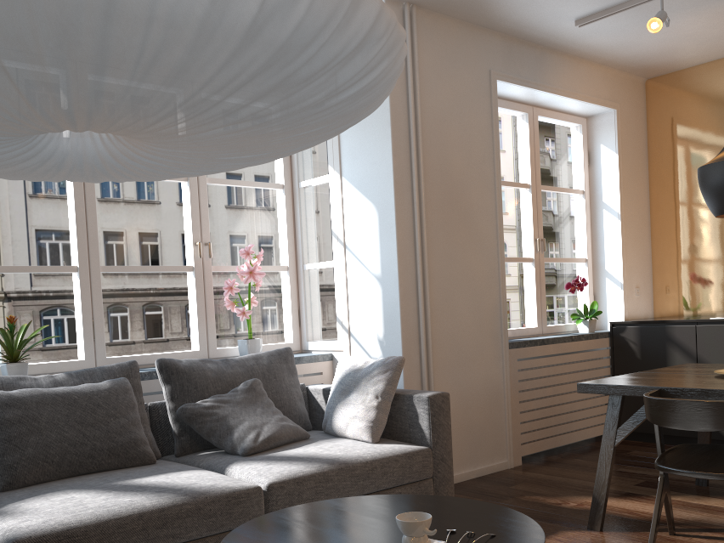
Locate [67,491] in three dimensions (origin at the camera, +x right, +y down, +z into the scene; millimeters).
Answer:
(-1113, 829, 2763)

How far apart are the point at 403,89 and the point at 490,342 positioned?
162 cm

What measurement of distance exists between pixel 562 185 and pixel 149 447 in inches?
2034

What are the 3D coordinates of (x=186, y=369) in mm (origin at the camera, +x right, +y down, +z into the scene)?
(-874, 485, 3701)

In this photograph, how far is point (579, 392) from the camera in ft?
11.3

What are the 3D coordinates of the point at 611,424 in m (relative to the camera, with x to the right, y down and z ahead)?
(1.14, 0.70, 3.39)

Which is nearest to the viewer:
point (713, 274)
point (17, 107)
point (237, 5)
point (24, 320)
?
point (237, 5)

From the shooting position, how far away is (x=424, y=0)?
4.39 metres

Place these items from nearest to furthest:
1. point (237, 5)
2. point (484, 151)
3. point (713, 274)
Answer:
point (237, 5), point (484, 151), point (713, 274)

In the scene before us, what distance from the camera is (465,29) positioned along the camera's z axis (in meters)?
4.77

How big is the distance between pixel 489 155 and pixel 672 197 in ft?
6.61

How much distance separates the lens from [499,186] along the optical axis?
4.87 meters

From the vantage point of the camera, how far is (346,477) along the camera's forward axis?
315 centimetres

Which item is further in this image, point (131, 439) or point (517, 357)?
point (517, 357)

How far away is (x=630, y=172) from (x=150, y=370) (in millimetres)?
4030

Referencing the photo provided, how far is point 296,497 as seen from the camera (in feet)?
9.75

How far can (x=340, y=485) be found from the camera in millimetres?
3120

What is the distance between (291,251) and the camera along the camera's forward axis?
494 centimetres

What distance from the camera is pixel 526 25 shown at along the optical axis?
4.86 m

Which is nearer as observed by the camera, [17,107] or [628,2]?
[17,107]

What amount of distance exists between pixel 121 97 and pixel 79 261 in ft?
9.52

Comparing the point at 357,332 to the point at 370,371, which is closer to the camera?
the point at 370,371

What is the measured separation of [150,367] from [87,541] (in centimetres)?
186
